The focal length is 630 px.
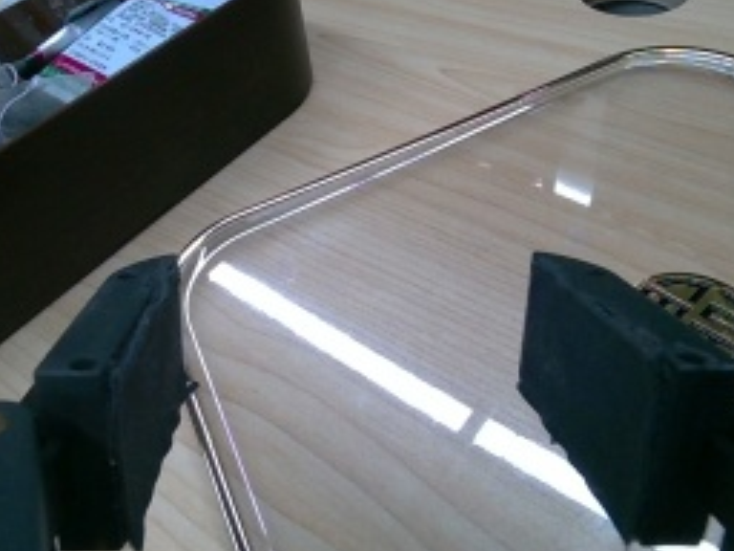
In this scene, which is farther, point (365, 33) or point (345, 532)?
point (365, 33)

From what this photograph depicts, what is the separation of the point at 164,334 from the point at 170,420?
0.013m

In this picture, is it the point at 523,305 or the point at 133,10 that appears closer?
the point at 523,305

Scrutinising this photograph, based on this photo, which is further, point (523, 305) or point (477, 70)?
point (477, 70)

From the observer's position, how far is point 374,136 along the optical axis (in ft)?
0.877

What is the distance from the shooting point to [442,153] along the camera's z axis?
0.839 feet

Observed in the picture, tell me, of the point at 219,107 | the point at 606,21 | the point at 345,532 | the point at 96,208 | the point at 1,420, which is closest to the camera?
the point at 1,420

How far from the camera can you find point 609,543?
159mm

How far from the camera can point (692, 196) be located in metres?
0.228

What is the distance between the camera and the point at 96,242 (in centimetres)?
22.6

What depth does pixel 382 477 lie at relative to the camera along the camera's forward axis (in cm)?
17.3

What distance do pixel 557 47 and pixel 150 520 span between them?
26.2cm

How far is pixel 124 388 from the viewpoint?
0.068m

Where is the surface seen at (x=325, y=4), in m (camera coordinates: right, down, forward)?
(-0.024, -0.154, 0.348)

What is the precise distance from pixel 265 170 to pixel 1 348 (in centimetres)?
12.3

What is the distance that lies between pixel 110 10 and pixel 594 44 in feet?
0.725

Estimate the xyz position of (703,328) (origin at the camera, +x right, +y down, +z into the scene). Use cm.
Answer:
(8.1, 1.3, 16.1)

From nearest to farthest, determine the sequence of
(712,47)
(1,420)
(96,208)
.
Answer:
1. (1,420)
2. (96,208)
3. (712,47)

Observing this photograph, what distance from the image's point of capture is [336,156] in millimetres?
261

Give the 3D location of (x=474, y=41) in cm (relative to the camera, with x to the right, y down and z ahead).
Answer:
(5.2, -11.4, 30.7)

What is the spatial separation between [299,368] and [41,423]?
132 millimetres

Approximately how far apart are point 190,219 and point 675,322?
0.200m

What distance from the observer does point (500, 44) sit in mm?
303
